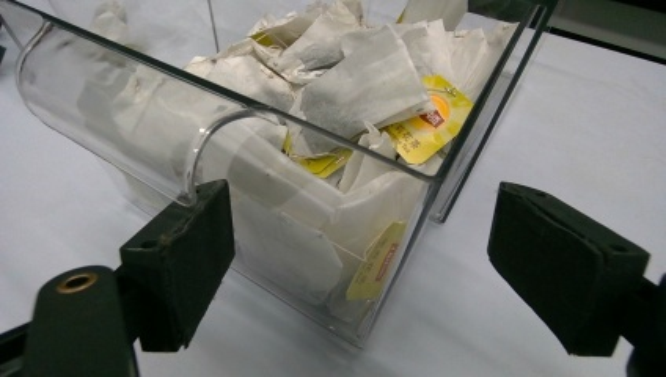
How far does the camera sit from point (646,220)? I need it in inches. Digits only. 7.5
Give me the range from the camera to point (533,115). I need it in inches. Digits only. 10.0
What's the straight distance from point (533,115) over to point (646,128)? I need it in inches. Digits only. 3.3
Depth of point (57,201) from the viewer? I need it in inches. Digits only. 6.9
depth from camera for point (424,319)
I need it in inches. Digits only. 5.7
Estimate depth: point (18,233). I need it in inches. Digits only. 6.4
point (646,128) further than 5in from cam yes
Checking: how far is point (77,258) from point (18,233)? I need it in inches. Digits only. 1.4
